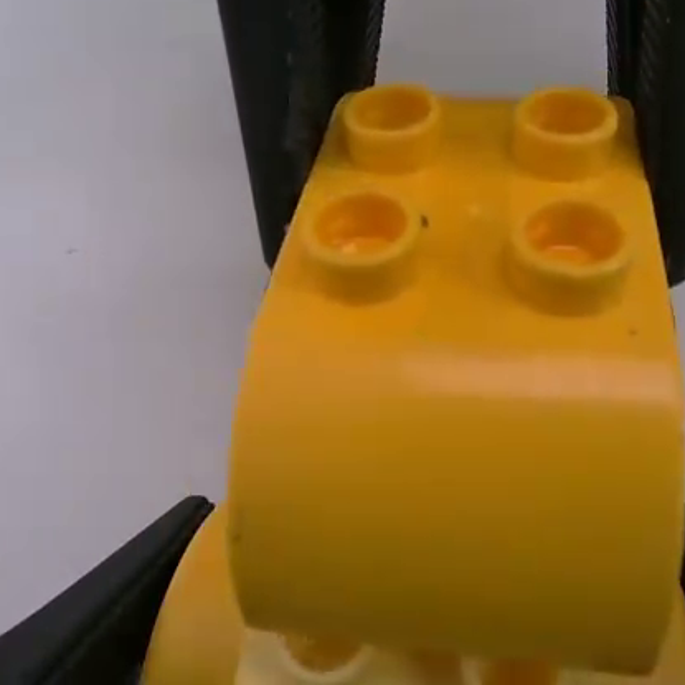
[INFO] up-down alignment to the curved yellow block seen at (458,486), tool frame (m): up by 0.041
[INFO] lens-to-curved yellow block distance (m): 0.045
